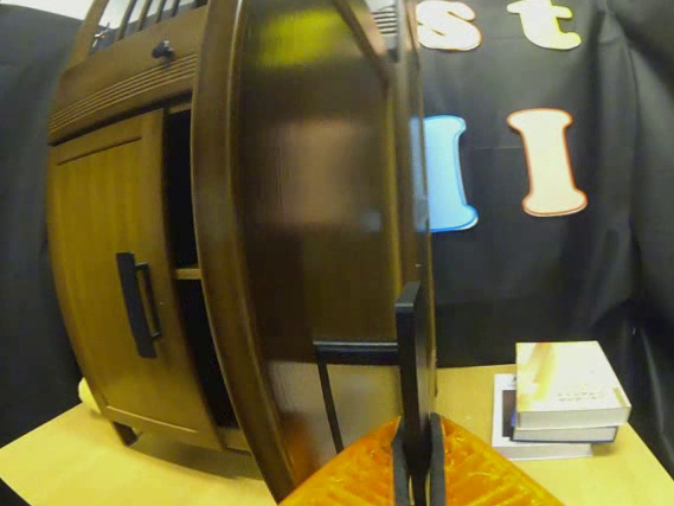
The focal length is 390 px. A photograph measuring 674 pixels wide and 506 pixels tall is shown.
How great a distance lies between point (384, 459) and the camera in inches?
3.96

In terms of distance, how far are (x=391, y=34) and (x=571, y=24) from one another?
0.92 m

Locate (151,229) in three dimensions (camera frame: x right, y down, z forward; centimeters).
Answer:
(-22.1, -3.1, 40.9)

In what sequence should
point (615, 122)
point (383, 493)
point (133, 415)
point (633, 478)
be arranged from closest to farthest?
point (383, 493), point (633, 478), point (133, 415), point (615, 122)

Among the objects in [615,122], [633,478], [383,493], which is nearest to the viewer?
[383,493]

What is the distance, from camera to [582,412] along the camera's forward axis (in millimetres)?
392

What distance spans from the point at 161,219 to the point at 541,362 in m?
0.64

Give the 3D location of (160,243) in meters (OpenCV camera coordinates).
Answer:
(-0.206, -0.013, 0.408)

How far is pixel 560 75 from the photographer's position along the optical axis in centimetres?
78.2

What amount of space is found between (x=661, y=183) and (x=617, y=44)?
509 millimetres

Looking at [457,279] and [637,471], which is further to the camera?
[457,279]

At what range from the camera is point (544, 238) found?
83.7 cm

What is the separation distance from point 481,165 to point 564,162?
0.725 feet

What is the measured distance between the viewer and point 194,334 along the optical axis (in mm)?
443

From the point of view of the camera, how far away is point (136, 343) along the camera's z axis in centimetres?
40.5

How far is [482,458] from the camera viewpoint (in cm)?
9.3

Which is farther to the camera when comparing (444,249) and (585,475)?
(444,249)

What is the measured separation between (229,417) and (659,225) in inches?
38.31

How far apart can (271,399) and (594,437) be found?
529 mm

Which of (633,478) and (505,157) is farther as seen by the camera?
(505,157)

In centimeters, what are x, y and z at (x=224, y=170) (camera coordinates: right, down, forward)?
(-2.8, -2.3, 8.9)

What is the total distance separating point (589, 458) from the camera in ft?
1.24

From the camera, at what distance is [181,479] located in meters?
0.47
